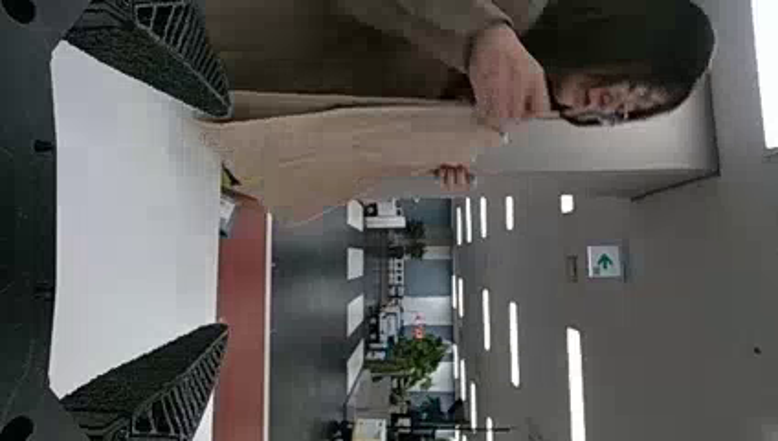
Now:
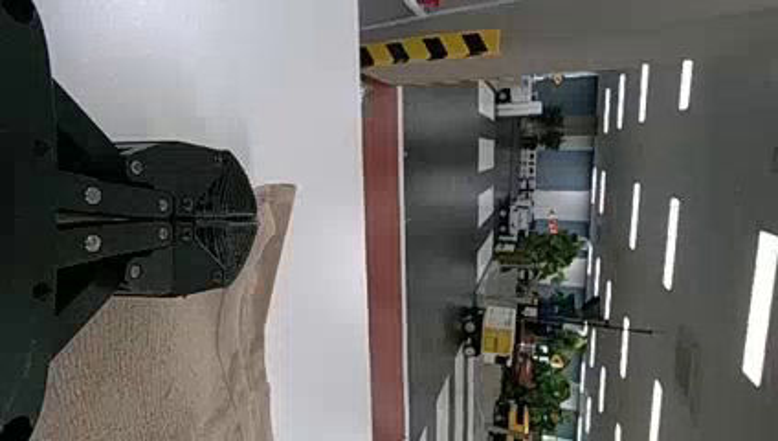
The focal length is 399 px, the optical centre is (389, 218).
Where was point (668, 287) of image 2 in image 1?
[516, 384]
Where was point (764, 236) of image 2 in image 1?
[570, 331]
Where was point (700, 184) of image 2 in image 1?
[527, 290]
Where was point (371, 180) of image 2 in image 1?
[236, 291]
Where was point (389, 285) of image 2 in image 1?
[250, 402]
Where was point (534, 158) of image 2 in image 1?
[402, 267]
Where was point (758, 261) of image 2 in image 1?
[569, 352]
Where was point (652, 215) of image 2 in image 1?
[498, 318]
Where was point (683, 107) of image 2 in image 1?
[510, 227]
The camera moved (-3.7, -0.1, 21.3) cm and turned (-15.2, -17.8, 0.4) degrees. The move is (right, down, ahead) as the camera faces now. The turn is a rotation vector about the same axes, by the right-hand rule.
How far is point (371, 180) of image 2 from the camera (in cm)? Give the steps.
Same point in image 1: (236, 291)
Lens distortion: small
With the camera's turn undone = (236, 291) rotated by (15.2, 17.8, -0.4) degrees = (369, 183)
Shift in y = 183 - 180 = 3 px, too small to triangulate
Depth by eye ≈ 254.2 cm
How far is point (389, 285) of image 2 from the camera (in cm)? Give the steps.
Same point in image 1: (250, 402)
Lens distortion: small
With the camera's turn undone = (250, 402) rotated by (15.2, 17.8, -0.4) degrees = (386, 279)
Shift in y = 279 - 285 = -6 px, too small to triangulate
Depth by eye ≈ 290.8 cm
